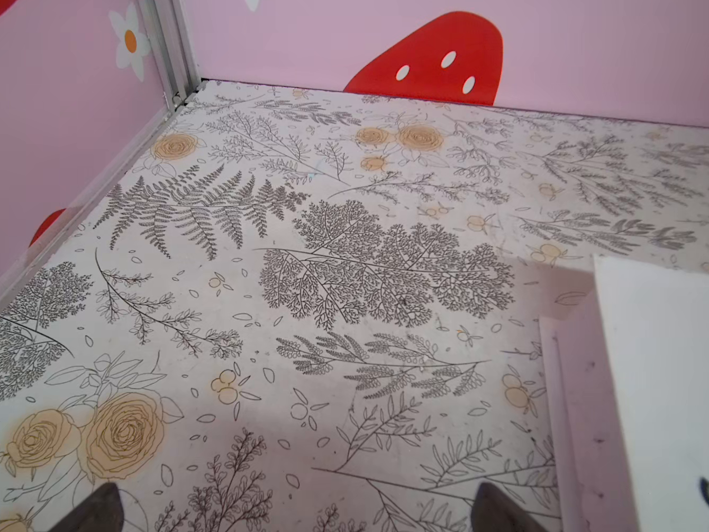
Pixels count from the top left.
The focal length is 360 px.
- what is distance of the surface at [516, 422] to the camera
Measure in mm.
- Approximately 173mm
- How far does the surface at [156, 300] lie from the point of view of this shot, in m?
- Approximately 0.197m
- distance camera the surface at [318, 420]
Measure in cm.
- Approximately 16.4cm
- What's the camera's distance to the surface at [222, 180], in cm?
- Approximately 27.5cm
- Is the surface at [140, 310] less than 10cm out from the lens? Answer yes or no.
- No
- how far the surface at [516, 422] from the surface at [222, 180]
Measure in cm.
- Approximately 24.4cm
